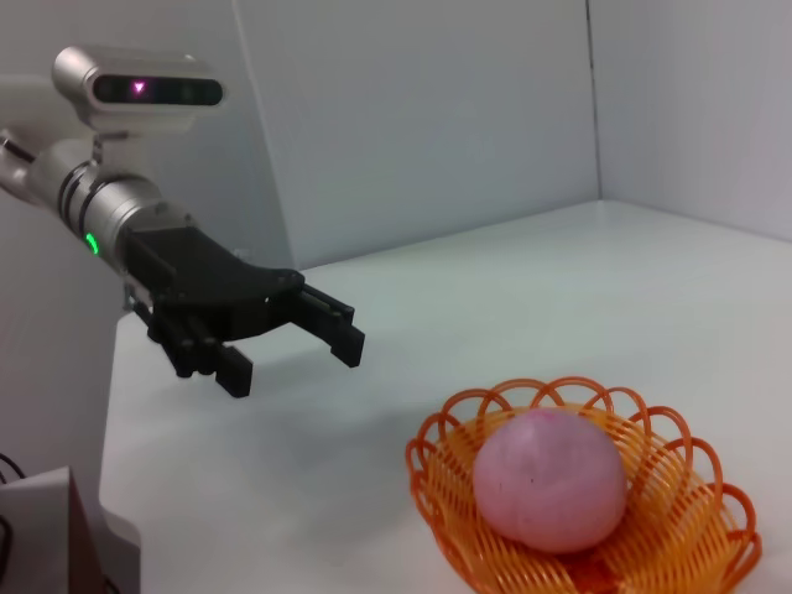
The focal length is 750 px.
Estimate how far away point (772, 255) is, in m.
0.648
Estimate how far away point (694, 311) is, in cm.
56.1
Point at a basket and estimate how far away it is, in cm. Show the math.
Location: (677, 541)
Opposite edges: (411, 485), (731, 485)
Apparent size = 731 − 411 = 320 px
Physical size ≈ 12.7 cm
Distance = focal length × physical size ÷ apparent size = 750 × 12.7 ÷ 320 = 29.8 cm
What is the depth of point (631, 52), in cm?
81.2
